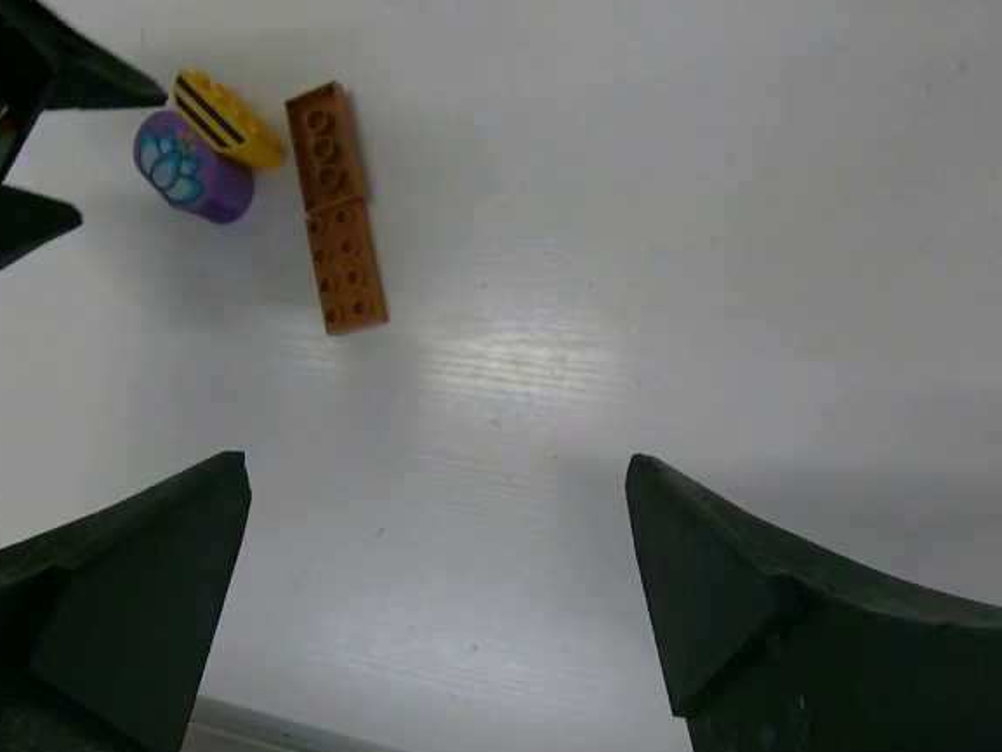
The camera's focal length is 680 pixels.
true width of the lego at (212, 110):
28 mm.
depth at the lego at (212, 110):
350 mm.
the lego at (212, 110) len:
66 mm.
